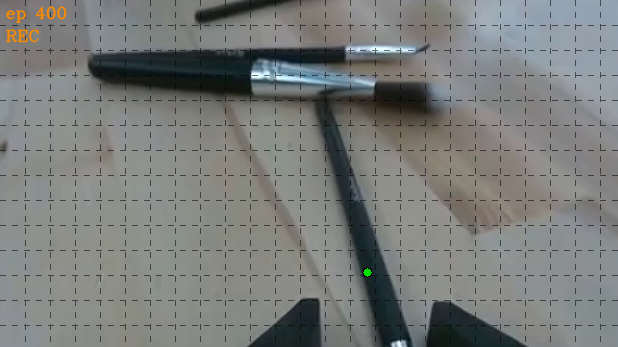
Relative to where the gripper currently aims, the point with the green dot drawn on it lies 0.1 cm left and 0.1 cm up.
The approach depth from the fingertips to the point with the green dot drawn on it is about 2.3 cm.
